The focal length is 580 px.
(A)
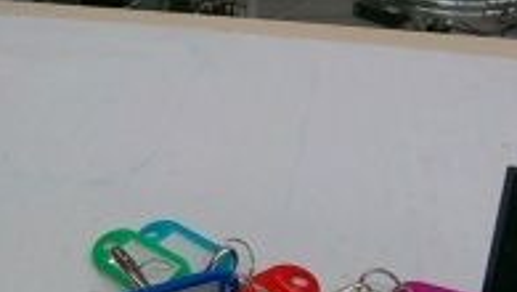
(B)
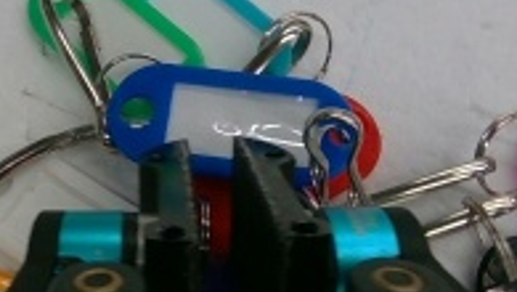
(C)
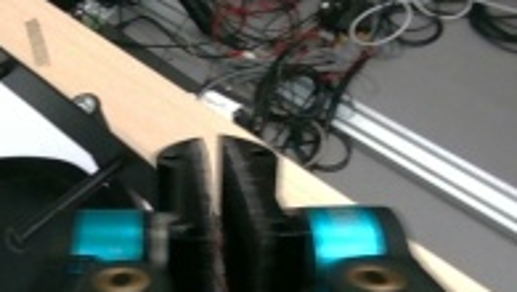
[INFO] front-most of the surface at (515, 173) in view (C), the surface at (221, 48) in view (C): The surface at (515, 173) in view (C)
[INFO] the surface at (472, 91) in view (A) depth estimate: 0.369 m
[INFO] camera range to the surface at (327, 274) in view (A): 0.234 m
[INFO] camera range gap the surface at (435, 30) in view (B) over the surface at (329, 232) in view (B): 0.067 m
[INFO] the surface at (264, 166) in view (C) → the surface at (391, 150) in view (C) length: 1.136 m
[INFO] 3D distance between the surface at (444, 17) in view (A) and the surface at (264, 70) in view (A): 0.833 m
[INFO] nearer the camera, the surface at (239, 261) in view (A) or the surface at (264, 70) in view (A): The surface at (239, 261) in view (A)
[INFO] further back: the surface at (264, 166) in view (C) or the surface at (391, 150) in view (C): The surface at (391, 150) in view (C)
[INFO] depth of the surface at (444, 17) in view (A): 1.127 m
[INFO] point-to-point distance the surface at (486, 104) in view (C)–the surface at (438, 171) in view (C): 0.209 m
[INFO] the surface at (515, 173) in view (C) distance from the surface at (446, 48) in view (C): 0.337 m
